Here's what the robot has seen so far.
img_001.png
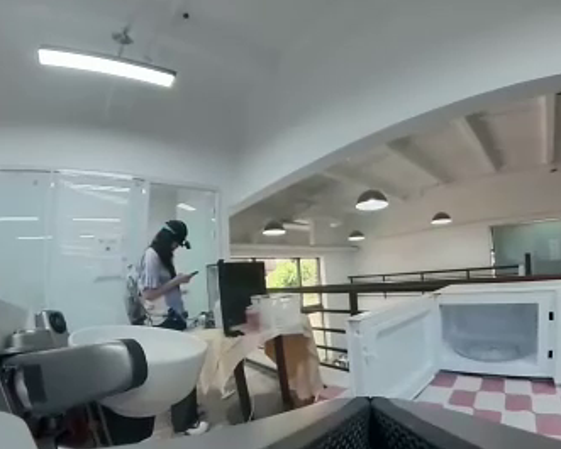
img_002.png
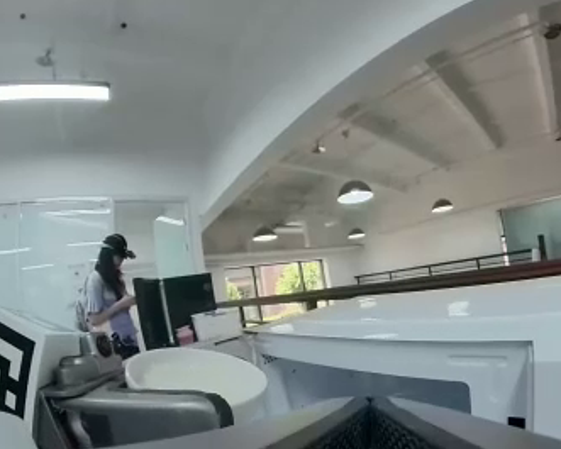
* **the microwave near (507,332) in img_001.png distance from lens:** 0.6 m
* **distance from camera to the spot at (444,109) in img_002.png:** 3.6 m
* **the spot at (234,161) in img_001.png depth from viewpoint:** 3.8 m
